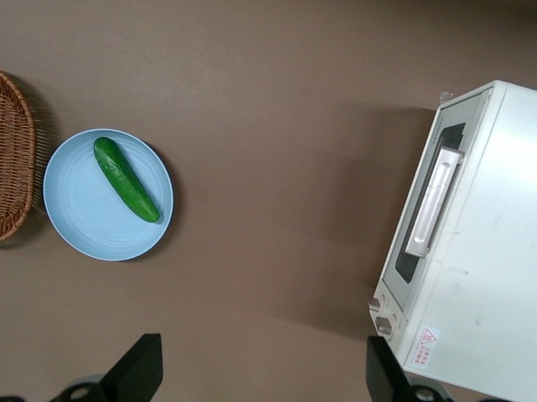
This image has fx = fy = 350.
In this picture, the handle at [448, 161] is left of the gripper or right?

Right

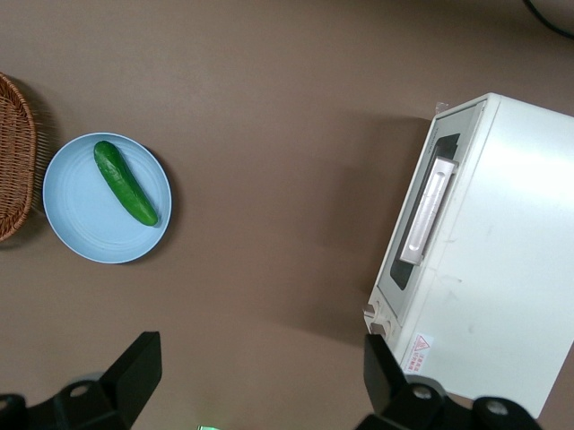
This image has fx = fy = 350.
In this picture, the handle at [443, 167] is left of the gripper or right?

Right

